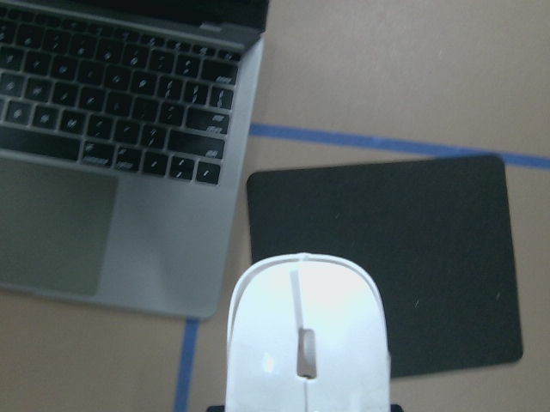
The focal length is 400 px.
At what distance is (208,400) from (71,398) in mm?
96

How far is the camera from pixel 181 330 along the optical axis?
0.290 m

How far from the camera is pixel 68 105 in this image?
0.284 meters

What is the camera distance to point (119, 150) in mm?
285

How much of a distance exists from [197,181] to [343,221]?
0.373ft

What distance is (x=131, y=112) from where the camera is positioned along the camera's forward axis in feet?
0.946

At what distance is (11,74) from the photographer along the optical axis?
0.282 meters

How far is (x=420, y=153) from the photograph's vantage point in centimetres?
31.4

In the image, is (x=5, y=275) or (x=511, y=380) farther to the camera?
(x=511, y=380)

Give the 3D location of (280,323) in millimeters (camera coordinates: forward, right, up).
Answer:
(160, 2, -46)

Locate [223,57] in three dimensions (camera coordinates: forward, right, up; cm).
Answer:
(29.6, -3.8, 11.1)

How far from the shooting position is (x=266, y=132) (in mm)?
303

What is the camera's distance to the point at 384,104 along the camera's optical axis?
313mm

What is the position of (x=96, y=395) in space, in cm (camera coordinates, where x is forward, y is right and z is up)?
(28.2, -12.6, -13.3)

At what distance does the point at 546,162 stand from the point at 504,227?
0.217 feet

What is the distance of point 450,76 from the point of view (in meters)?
0.319

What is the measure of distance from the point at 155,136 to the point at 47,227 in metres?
0.099

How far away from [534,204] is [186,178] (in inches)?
10.87

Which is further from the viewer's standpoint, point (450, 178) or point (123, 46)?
point (450, 178)

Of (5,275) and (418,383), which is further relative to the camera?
(418,383)
